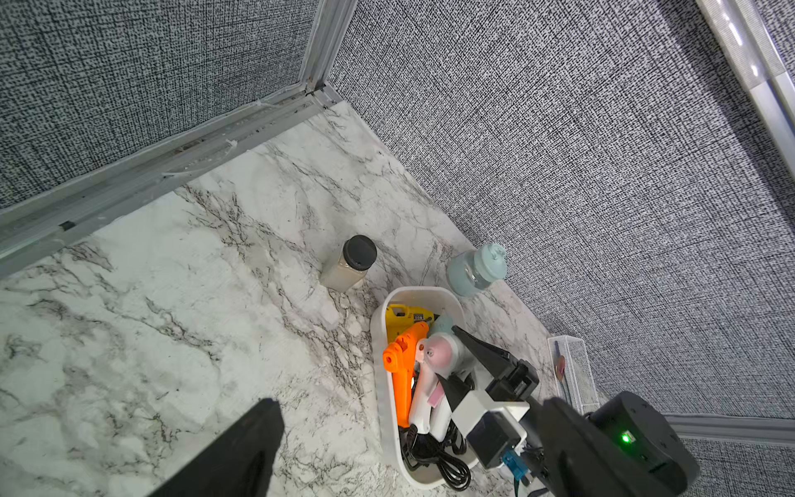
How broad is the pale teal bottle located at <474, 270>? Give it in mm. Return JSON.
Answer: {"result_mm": 75}
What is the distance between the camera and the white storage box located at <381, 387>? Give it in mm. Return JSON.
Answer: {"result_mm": 379}
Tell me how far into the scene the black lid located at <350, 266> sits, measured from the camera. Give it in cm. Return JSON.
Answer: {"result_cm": 35.6}
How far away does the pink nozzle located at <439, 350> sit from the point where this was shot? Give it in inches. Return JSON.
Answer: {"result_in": 12.9}
